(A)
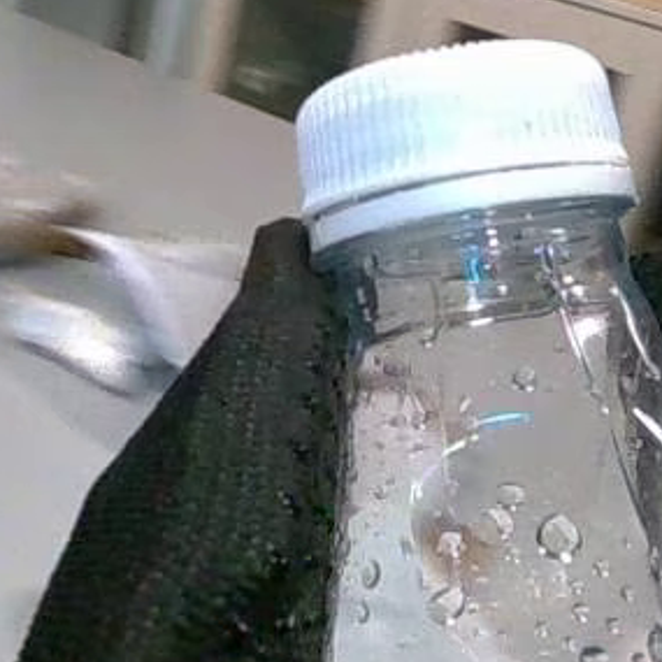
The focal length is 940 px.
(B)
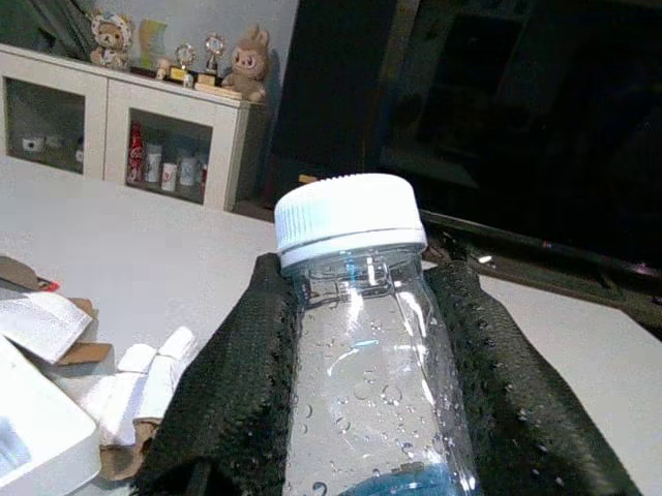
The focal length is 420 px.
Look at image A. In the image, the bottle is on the right.
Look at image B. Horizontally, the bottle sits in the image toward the left.
